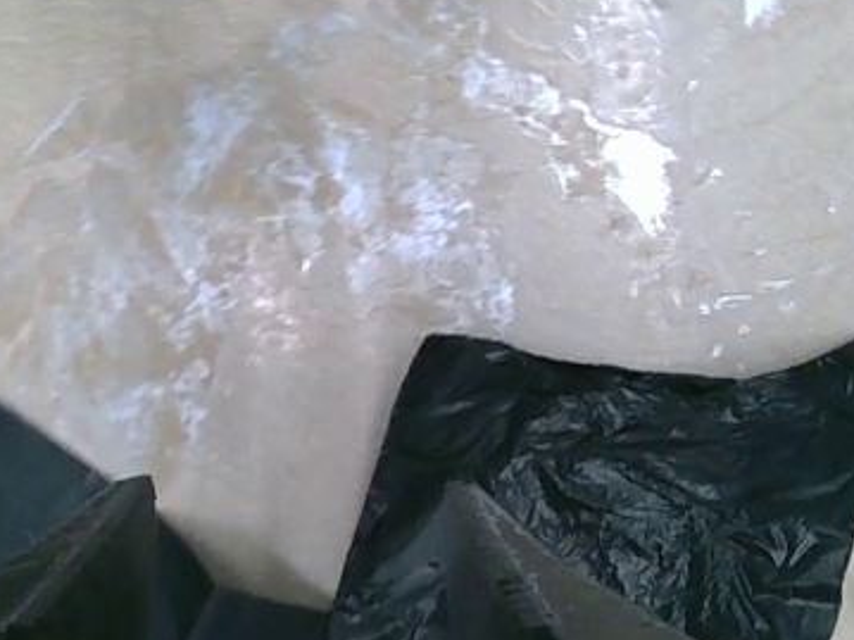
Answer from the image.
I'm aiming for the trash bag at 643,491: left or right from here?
Right
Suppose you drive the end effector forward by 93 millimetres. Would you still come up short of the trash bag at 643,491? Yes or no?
No
